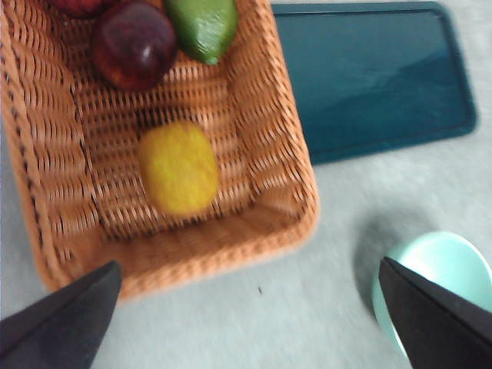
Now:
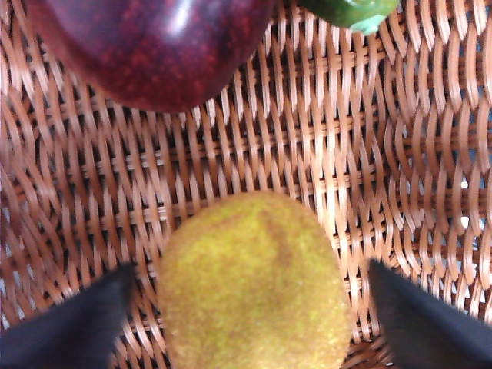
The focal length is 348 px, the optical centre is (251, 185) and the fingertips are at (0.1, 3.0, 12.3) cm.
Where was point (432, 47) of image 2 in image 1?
[247, 71]
